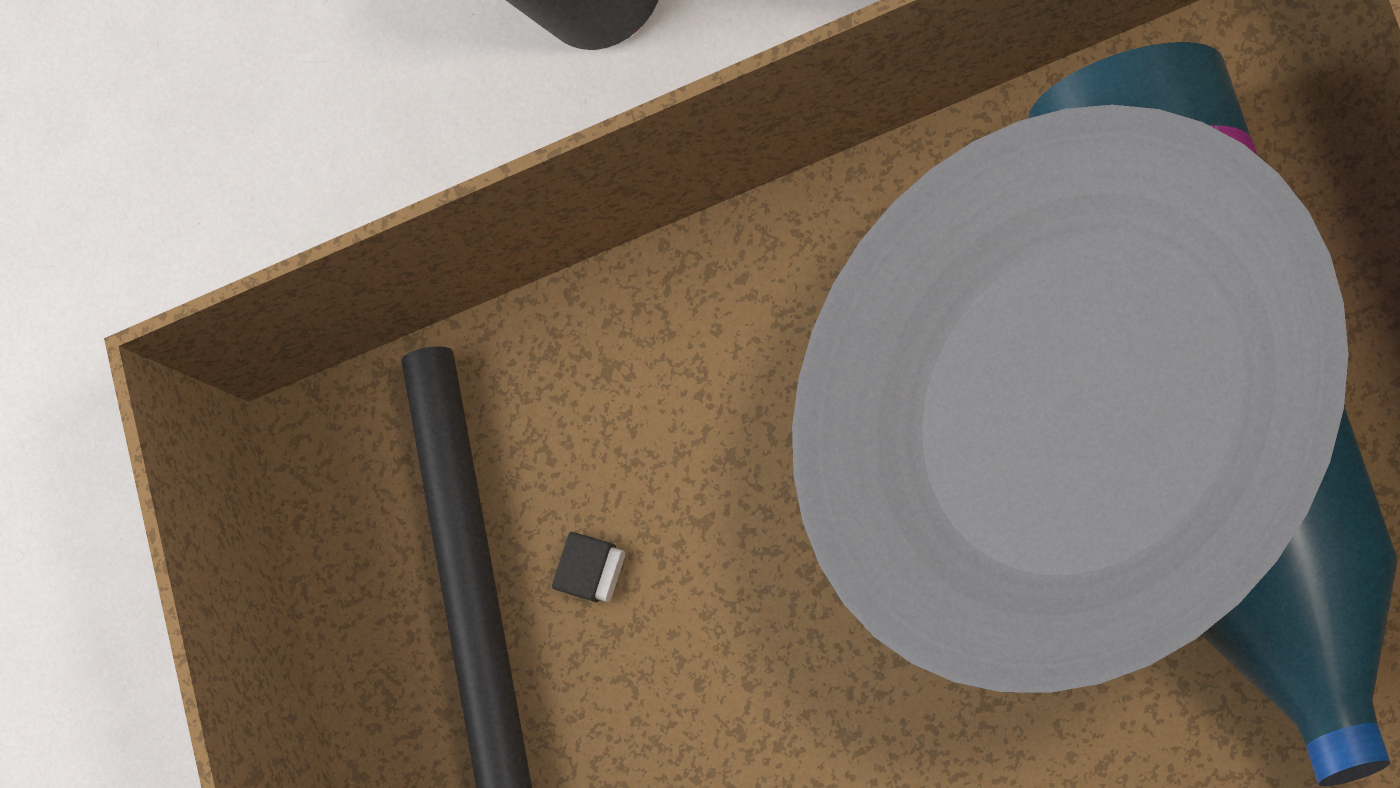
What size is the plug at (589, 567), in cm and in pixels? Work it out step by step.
True size ≈ 2.7 cm
Edge pixels: (580, 596), (598, 539)
Size in the image = √((598 − 580)² + (596 − 539)²) = 60 px
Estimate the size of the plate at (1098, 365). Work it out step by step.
True size ≈ 24.8 cm
Edge pixels: (871, 632), (1268, 166)
Size in the image = √((1268 − 871)² + (632 − 166)²) = 612 px
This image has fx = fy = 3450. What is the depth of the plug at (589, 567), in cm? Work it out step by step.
Distance = focal length × true size / size in the image = 3450 × 2.7 / 60 = 155.2 cm
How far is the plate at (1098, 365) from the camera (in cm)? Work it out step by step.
Distance = focal length × true size / size in the image = 3450 × 24.8 / 612 = 139.8 cm
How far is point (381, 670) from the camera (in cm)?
162.0
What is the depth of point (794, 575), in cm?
154.8
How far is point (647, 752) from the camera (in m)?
1.56
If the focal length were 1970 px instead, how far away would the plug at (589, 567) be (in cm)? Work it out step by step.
Distance = focal length × true size / size in the image = 1970 × 2.7 / 60 = 88.7 cm
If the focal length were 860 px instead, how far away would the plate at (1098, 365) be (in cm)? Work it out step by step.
Distance = focal length × true size / size in the image = 860 × 24.8 / 612 = 34.8 cm
